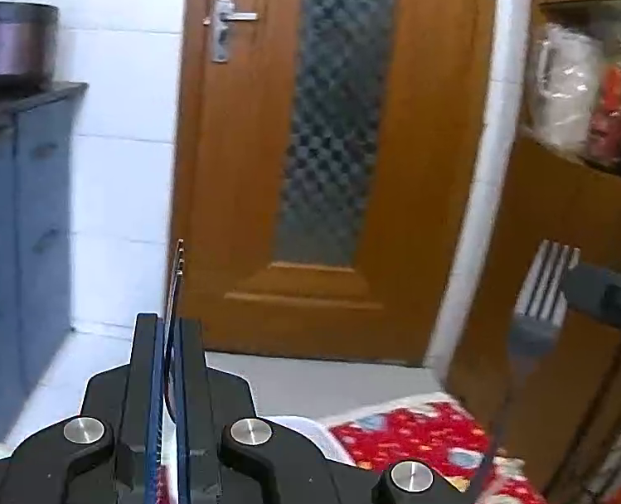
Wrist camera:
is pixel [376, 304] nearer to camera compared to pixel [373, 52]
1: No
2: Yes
1
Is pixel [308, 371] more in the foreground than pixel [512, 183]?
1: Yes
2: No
2
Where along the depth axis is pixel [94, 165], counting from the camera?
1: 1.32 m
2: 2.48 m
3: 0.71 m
1
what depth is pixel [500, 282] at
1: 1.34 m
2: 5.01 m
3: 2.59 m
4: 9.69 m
1
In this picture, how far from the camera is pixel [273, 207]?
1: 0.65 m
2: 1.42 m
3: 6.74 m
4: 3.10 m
2
